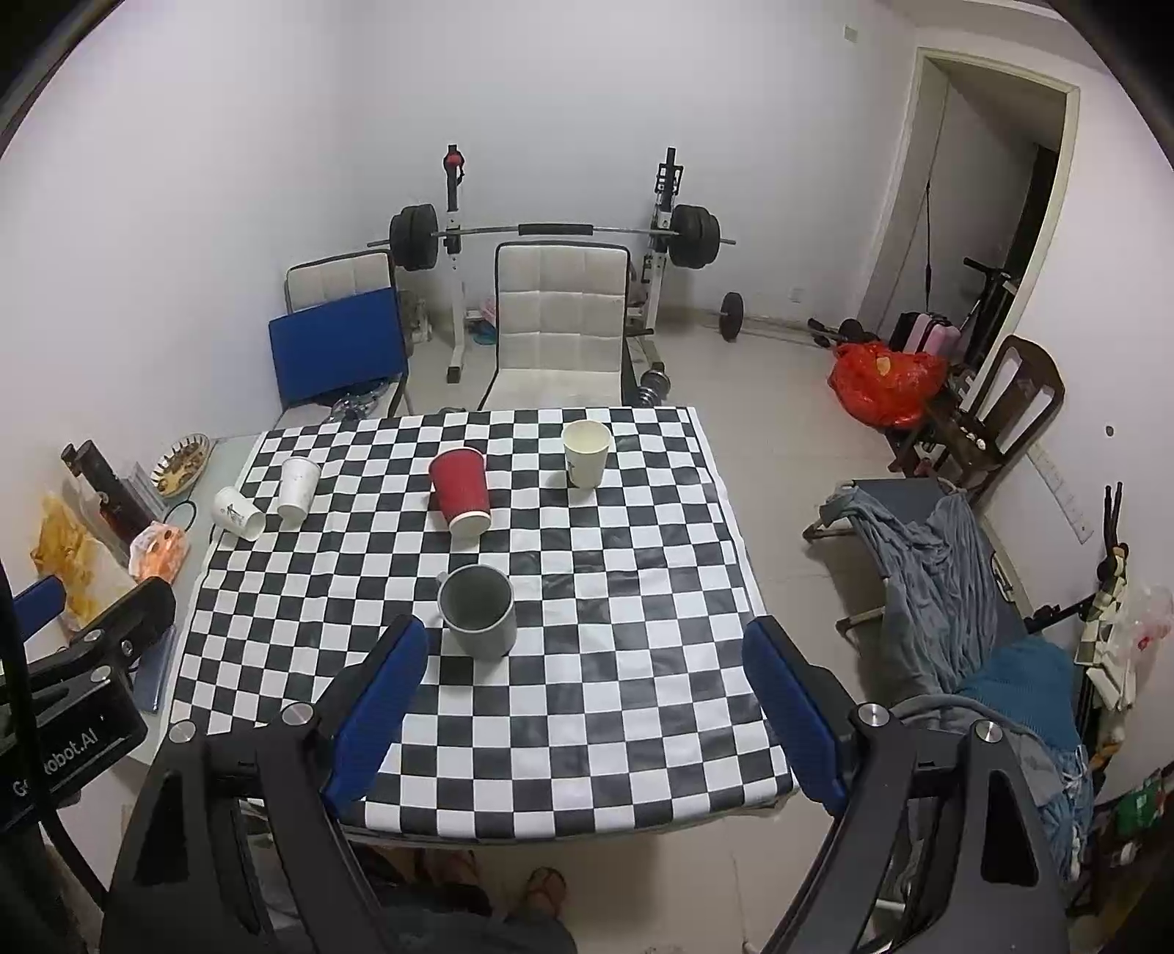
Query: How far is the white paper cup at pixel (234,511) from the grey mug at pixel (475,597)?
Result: 0.437 m
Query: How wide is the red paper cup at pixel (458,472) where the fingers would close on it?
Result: 0.072 m
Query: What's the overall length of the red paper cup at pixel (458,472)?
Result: 0.127 m
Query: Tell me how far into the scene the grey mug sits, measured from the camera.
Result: 0.504 m
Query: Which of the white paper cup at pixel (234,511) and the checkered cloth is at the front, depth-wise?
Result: the checkered cloth
